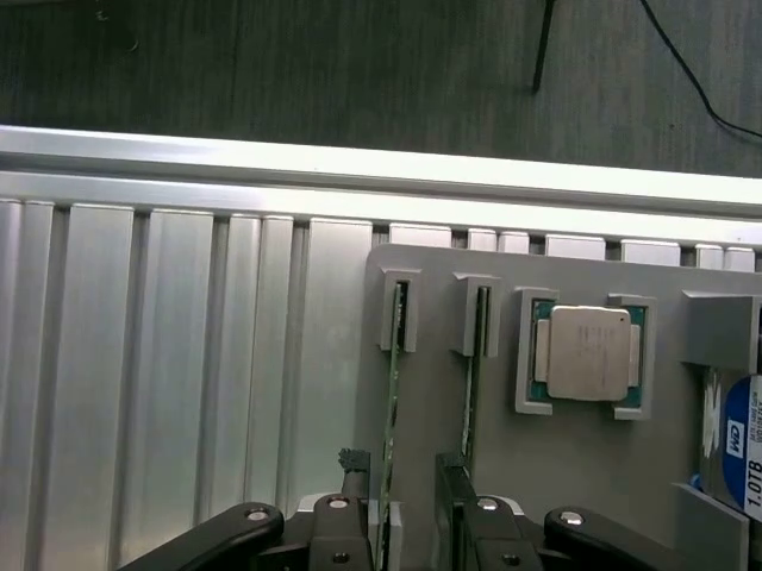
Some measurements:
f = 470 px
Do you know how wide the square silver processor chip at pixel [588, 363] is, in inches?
About 1.5 inches across.

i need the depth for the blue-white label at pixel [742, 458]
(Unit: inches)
It's about 7.9 inches away.

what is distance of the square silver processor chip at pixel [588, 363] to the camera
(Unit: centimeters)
Roughly 21.5 centimeters.

